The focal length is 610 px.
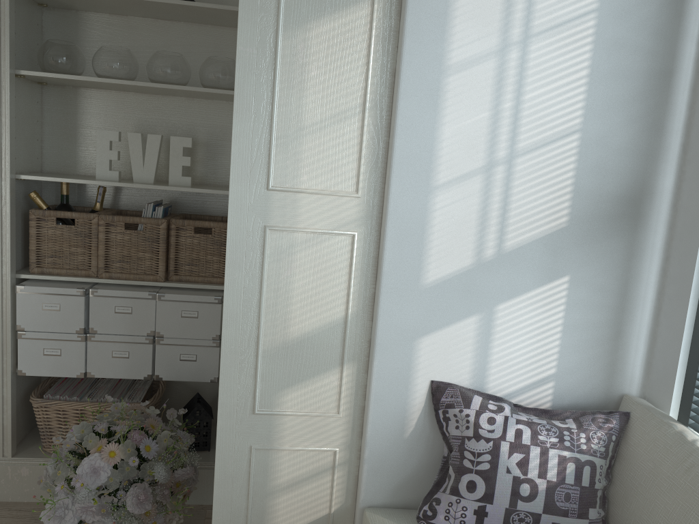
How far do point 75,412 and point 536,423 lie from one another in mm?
1950

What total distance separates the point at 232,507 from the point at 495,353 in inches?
33.3

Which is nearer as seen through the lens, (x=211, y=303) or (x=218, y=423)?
(x=218, y=423)

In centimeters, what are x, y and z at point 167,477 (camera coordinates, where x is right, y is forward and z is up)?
(-63, 209, -74)

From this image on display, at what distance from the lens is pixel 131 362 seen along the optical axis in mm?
2538

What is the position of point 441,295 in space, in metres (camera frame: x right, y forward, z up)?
(0.25, 1.61, -0.09)

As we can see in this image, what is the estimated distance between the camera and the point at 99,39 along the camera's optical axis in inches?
106

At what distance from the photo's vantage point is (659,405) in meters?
1.67

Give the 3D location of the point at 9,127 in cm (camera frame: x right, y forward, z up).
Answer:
(-132, 235, 52)

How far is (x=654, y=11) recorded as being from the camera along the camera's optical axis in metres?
1.55

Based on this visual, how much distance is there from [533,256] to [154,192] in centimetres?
187

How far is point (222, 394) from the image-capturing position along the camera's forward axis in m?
1.63

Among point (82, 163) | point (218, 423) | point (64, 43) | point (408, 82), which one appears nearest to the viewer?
point (408, 82)

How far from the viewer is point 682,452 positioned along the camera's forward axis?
56.1 inches

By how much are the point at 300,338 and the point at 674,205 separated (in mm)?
1076

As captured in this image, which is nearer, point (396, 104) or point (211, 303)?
point (396, 104)

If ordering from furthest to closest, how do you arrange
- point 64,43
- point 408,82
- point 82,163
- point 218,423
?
point 82,163
point 64,43
point 218,423
point 408,82

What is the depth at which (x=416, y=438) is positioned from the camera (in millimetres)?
1672

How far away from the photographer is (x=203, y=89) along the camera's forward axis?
2.45 meters

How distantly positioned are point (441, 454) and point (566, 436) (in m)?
0.34

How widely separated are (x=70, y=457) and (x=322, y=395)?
0.98 meters

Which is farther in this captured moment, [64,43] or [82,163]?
[82,163]

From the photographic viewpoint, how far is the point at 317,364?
5.40ft
